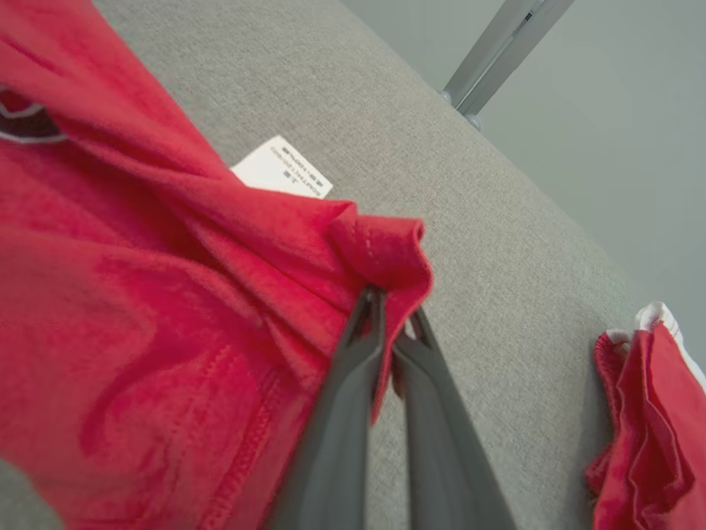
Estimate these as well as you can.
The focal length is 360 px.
Operator: What's the camera depth reading for the surface at (460, 298) in metres?
Robot: From the look of it, the surface at (460, 298) is 0.19m from the camera.
Operator: checking depth order, the surface at (531, 148) or the surface at (452, 130) nearer the camera?
Robot: Of the surface at (531, 148) and the surface at (452, 130), the one in front from the camera's view is the surface at (452, 130).
Operator: closest to cam between the surface at (562, 374) and the surface at (660, 462)?
Robot: Looking at the surface at (562, 374) and the surface at (660, 462), what sits nearer the lens is the surface at (660, 462).
Operator: If you measured from the camera, would the surface at (17, 495) or the surface at (602, 26) be closer?
Robot: Between the surface at (17, 495) and the surface at (602, 26), the one closer to the camera is the surface at (17, 495).
